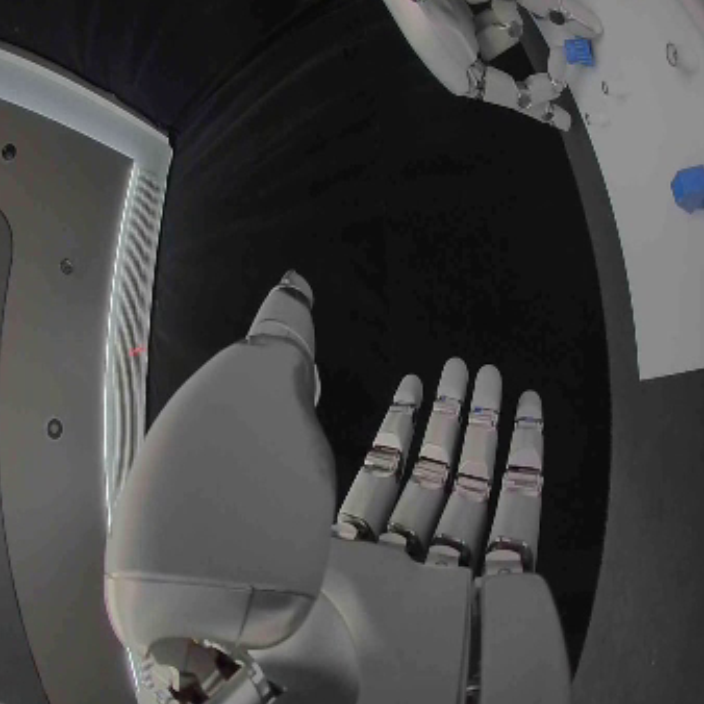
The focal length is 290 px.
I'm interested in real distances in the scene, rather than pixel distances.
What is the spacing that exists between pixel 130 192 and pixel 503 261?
1655 millimetres

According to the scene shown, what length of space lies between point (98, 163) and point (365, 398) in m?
1.600

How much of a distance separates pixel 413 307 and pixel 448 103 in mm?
454

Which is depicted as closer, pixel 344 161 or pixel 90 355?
pixel 344 161

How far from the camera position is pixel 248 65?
42.34 inches

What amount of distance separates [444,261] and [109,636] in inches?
75.51

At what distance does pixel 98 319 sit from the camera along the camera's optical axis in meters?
1.021

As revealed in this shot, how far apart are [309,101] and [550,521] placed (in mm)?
1149

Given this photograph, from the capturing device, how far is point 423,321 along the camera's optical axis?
0.599 metres

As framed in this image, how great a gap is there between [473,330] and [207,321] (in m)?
0.874

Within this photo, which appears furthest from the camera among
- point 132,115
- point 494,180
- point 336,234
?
point 132,115

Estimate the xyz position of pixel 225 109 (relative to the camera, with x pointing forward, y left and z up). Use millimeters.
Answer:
(1103, 570, 940)

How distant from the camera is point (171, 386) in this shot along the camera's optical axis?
1.041 metres

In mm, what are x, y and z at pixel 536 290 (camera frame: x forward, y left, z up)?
(499, -361, 99)

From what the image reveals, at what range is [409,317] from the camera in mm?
615

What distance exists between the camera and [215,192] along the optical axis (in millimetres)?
1041

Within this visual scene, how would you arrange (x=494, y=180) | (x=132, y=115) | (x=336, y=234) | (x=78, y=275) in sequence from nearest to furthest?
1. (x=494, y=180)
2. (x=336, y=234)
3. (x=78, y=275)
4. (x=132, y=115)

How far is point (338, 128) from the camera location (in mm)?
773

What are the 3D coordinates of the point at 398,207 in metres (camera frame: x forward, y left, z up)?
(0.656, -0.115, 0.277)

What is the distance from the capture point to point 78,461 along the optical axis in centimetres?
87.9

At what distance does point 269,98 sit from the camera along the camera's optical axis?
954 mm

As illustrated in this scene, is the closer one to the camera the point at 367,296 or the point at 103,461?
the point at 367,296

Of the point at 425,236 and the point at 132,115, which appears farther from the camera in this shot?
the point at 132,115
